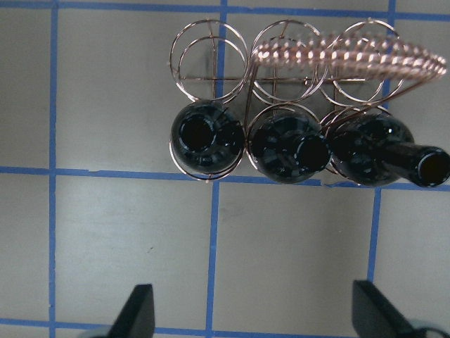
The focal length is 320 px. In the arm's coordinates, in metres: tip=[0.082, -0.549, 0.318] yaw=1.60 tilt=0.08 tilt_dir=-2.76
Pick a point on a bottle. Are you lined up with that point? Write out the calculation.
Bottle: pixel (375, 151)
Where the gripper would land: (241, 204)
Error right in the picture ≈ 0.121 m
Error up in the picture ≈ 0.069 m
Picture right, in the arm's axes = (cos(yaw), sin(yaw)) = (cos(1.60), sin(1.60)) = (-0.029, 1.000)
Picture up, in the arm's axes = (-sin(yaw), cos(yaw)) = (-1.000, -0.029)
Move = error right × picture right + error up × picture up = 0.121 × (-0.029, 1.000) + 0.069 × (-1.000, -0.029) = (-0.073, 0.119) m
Goal = tip + move = (0.082, -0.549) + (-0.073, 0.119) = (0.009, -0.430) m
Distance to move = √((-0.073)² + 0.119²) = 0.140 m
Lined up (within 0.02 m)? 0.140 ≥ 0.02, so no
